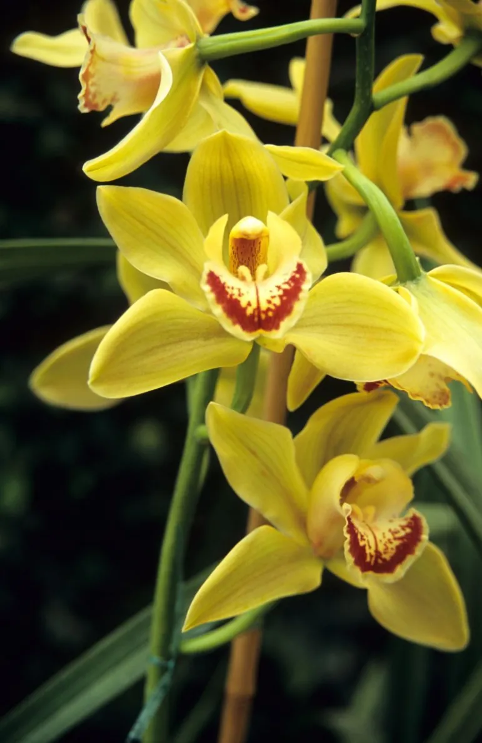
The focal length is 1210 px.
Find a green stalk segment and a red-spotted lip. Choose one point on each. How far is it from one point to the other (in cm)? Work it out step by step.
Green stalk segment: pixel (273, 37), depth ≈ 31.5 cm
Red-spotted lip: pixel (257, 299), depth ≈ 31.5 cm
Gap in the image plane ≈ 6.8 cm
Depth gap = 31.5 − 31.5 = 0.0 cm
Distance = √(gap in the image plane² + depth gap²) = √(6.8² + 0.0²) = 6.8 cm
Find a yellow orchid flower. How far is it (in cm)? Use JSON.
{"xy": [242, 276], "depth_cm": 32.8}
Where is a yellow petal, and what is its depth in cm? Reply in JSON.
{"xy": [160, 347], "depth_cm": 31.4}
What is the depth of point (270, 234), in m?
0.323
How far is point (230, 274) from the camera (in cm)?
32.7
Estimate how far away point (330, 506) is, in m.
0.349
